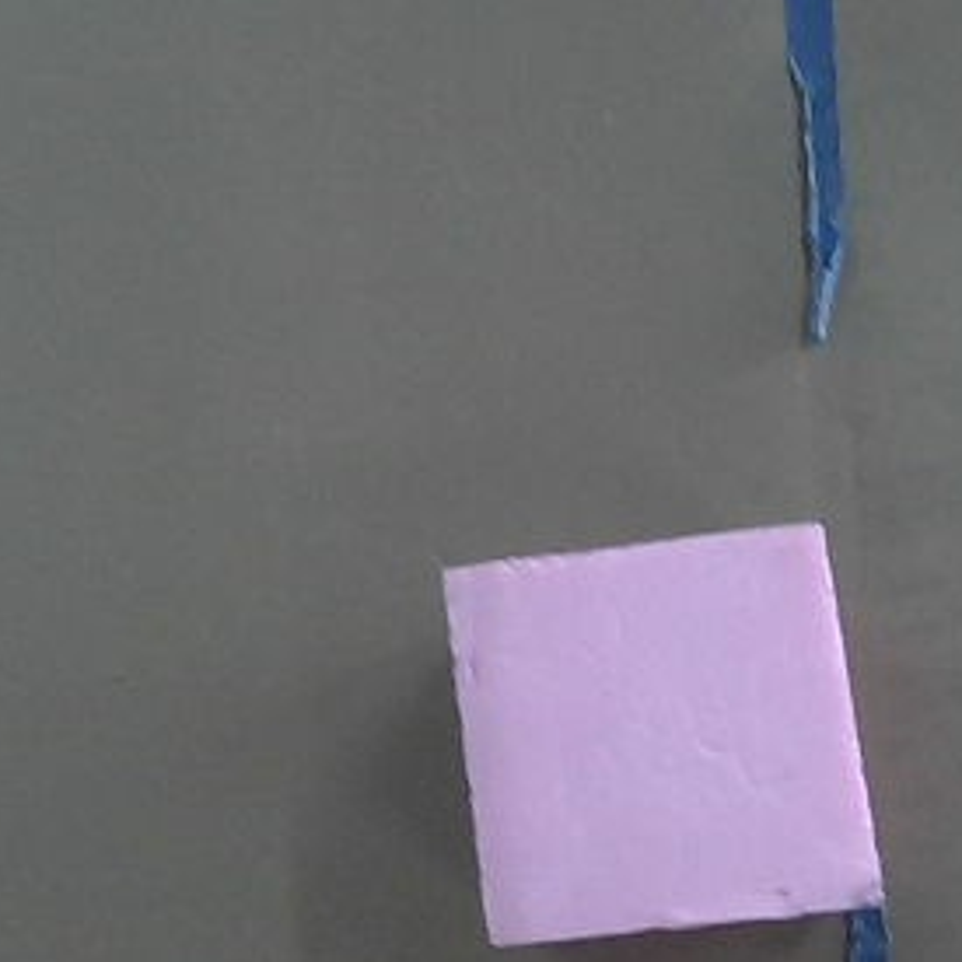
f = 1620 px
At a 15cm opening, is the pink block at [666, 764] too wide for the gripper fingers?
No.
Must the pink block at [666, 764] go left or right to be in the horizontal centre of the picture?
left
